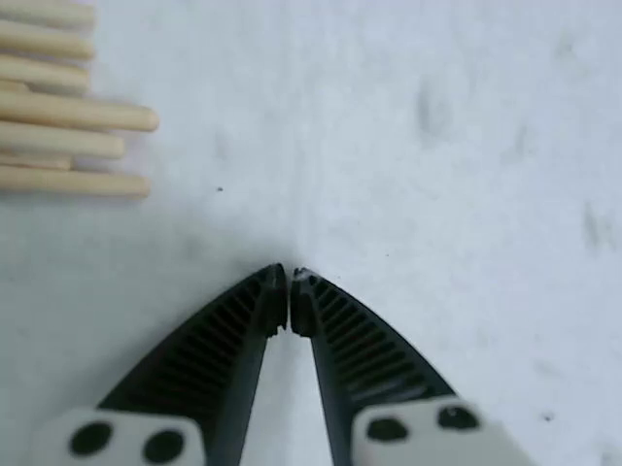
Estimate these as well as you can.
Prompt: How long would a straight line from the piled chopsticks seen at x=74, y=118 to pixel x=54, y=162 be?
Response: 0.5 inches

Prompt: Next: pixel x=453, y=352 or the piled chopsticks seen at x=74, y=118, which is closer to the camera?
Response: the piled chopsticks seen at x=74, y=118

Prompt: In terms of distance from the camera, by what margin does pixel x=371, y=243 exceed pixel x=128, y=269?
Response: 1.1 inches

